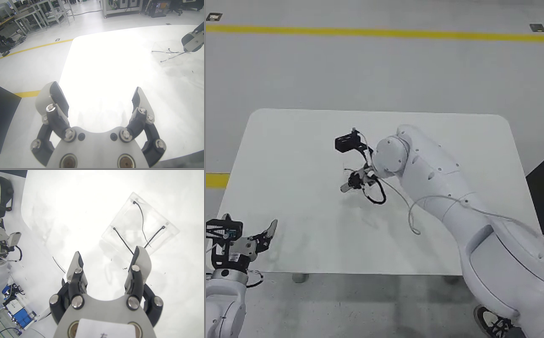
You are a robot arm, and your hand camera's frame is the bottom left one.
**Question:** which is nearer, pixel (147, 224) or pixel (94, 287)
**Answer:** pixel (147, 224)

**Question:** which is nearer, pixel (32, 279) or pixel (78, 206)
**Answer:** pixel (78, 206)

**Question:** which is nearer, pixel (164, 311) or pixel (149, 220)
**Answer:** pixel (149, 220)

